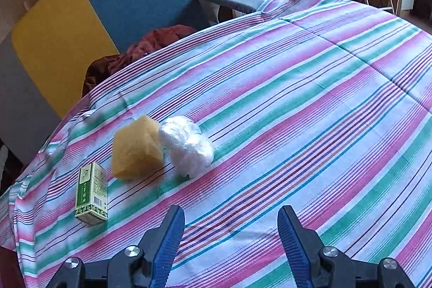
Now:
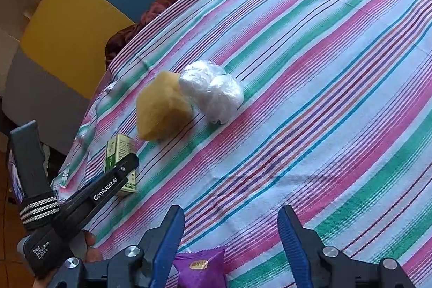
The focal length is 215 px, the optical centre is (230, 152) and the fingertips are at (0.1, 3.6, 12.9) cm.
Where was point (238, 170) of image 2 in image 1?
[201, 221]
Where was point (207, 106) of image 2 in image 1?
[180, 161]
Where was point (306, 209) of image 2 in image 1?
[258, 260]
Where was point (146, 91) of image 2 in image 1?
[125, 130]
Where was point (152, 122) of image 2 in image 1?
[128, 162]
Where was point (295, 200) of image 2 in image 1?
[248, 252]
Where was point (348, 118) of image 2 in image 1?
[302, 188]
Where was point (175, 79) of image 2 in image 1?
[155, 127]
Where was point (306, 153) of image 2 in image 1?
[262, 214]
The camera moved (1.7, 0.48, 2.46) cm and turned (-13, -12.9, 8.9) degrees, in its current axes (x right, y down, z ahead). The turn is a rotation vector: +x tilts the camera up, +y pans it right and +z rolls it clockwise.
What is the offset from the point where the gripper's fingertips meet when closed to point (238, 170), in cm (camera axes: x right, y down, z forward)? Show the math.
Match in image 1: (201, 221)
Lens distortion: too large to triangulate
Depth by eye ≈ 17.6 cm
Right of the camera = (x - centre x) * depth / focal length = (238 - 230) * 17.6 / 215 = 0.7 cm
Down from the camera = (y - centre y) * depth / focal length = (170 - 152) * 17.6 / 215 = 1.5 cm
From the fingertips = (right, down, depth) - fingertips = (0.7, 1.5, 17.6) - (0.1, 3.6, 12.9) = (0.6, -2.1, 4.7) cm
Between the fingers? no
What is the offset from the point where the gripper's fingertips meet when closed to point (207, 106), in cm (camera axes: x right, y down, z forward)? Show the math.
Match in image 1: (180, 161)
Lens distortion: small
Without the rotation = (180, 161) rotated by (13, 12.9, -8.9) degrees = (227, 116)
Parallax in x = 227 - 207 = 20 px
Pixels from centre = 227 - 230 = -3 px
Depth = (focal length * move right - pixels from centre * move ahead) / parallax = (215 * 1.7 - (-3) * 2.46) / 20 = (365.5 - (-7.38)) / 20 = 372.88 / 20 = 18.6 cm
Right of the camera = (x - centre x) * depth / focal length = (207 - 230) * 18.6 / 215 = -2.0 cm
Down from the camera = (y - centre y) * depth / focal length = (106 - 152) * 18.6 / 215 = -4.0 cm
From the fingertips = (right, down, depth) - fingertips = (-2.0, -4.0, 18.6) - (0.1, 3.6, 12.9) = (-2.1, -7.6, 5.7) cm
Between the fingers? no
